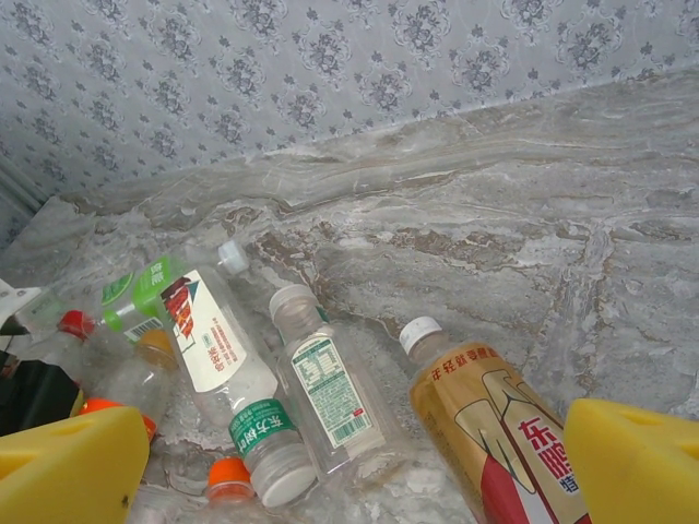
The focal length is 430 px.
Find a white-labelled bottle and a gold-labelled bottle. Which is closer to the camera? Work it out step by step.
White-labelled bottle: pixel (213, 355), depth: about 30.9 cm
Gold-labelled bottle: pixel (497, 426), depth: about 21.9 cm
Comparison: 21.9 < 30.9
Closer to the camera: gold-labelled bottle
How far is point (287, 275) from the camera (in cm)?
43.0
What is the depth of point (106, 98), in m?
0.594
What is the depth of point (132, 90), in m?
0.578
